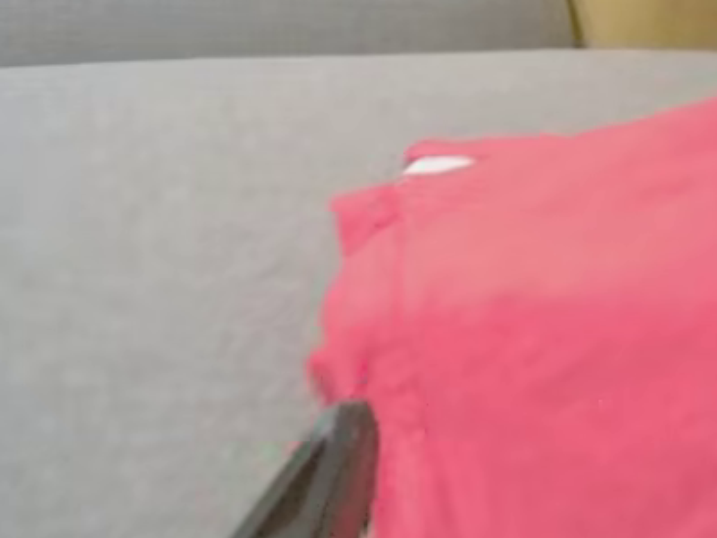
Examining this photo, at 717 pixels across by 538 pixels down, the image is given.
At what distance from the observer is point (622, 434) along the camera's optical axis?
163mm

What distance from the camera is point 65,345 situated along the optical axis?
0.805 feet

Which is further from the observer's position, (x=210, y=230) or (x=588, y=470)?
(x=210, y=230)

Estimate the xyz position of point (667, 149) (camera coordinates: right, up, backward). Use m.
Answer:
(0.077, 0.031, -0.216)

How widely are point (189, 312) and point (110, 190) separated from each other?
7.0 cm

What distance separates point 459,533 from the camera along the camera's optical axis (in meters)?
0.162

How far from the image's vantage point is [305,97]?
1.176ft

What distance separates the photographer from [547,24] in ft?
1.906

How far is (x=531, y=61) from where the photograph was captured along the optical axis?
1.288ft

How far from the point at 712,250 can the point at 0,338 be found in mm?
181

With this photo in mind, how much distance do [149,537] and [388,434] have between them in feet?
0.193

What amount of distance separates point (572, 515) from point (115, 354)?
0.132 meters

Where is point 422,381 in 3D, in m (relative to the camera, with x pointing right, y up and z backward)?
(0.013, -0.023, -0.181)

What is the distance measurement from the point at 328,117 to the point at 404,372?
0.179 metres

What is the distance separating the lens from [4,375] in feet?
0.782

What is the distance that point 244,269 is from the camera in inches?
10.51

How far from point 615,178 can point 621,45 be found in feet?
1.199

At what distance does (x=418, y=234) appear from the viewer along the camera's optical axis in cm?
21.3

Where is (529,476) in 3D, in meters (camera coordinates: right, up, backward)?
(0.032, -0.040, -0.165)
